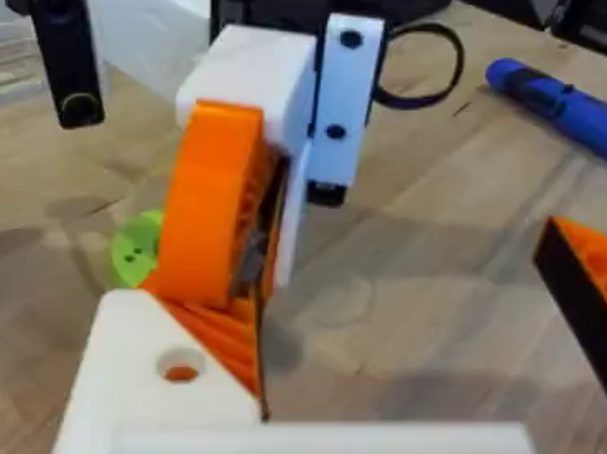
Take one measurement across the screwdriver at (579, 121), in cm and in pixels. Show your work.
Real size ~ 4.4 cm
Edges: (572, 138), (592, 97)
Size in the image = sqrt((592 - 572)**2 + (138 - 97)**2) = 46 px
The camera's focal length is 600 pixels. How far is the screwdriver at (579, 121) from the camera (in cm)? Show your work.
Depth = focal length * real size / size in the image = 600 * 4.4 / 46 = 57.4 cm
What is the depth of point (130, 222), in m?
0.392
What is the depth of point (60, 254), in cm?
38.8
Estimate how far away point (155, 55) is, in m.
0.269
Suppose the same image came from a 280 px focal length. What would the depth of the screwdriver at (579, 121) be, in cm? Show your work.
Depth = focal length * real size / size in the image = 280 * 4.4 / 46 = 26.8 cm
